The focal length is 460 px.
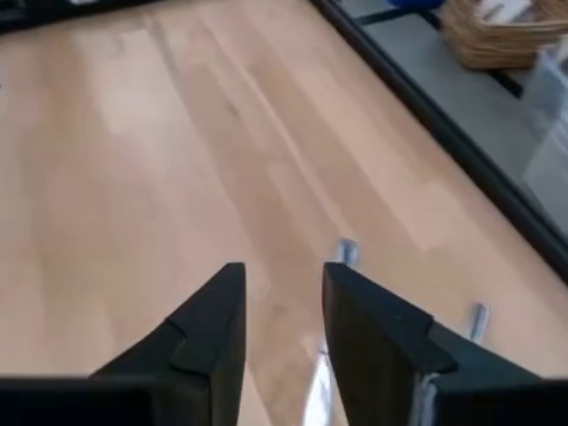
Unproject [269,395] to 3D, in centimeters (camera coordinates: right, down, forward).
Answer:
(-1.1, 13.8, 35.0)

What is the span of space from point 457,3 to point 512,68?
1.131 ft

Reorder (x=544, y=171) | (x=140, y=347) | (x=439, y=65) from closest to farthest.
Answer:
(x=140, y=347) < (x=544, y=171) < (x=439, y=65)

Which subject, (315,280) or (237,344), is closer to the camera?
(237,344)

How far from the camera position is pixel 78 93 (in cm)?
53.0

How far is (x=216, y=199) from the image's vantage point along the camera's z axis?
45.3 centimetres

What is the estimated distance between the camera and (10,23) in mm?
584

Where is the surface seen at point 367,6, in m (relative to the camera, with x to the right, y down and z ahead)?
(0.394, -0.990, 2.218)

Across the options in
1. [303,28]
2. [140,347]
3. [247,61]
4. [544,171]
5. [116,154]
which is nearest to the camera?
[140,347]

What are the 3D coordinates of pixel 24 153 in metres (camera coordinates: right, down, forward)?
(-0.280, -0.065, 0.471)

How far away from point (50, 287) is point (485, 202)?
42.1cm

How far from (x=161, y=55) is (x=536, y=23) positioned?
1722 millimetres

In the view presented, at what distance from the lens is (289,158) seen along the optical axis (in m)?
0.492

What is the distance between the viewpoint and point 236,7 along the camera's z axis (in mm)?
658

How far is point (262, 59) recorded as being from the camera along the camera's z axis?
590 mm

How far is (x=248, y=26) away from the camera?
2.069 feet

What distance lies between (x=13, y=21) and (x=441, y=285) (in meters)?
0.621

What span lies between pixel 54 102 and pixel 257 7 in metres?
0.319

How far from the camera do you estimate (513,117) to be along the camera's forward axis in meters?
1.800

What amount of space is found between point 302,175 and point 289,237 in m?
0.078

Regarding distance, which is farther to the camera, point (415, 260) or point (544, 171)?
point (544, 171)

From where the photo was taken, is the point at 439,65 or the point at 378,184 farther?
the point at 439,65

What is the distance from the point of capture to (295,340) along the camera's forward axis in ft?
1.237
